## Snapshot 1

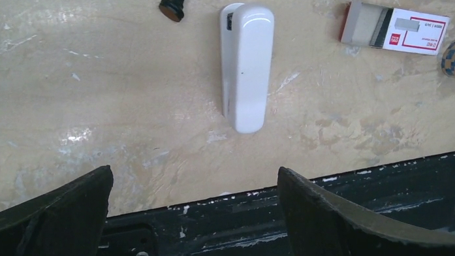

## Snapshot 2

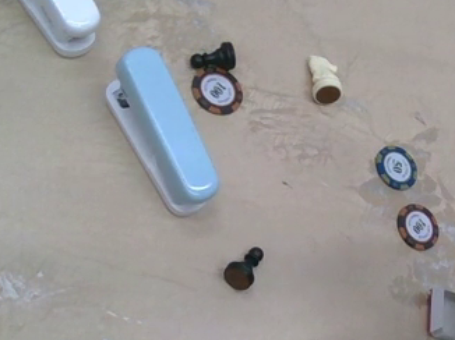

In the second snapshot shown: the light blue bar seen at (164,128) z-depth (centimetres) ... 37.4
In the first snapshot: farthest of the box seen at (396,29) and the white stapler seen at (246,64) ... box
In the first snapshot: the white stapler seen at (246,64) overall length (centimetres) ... 10.3
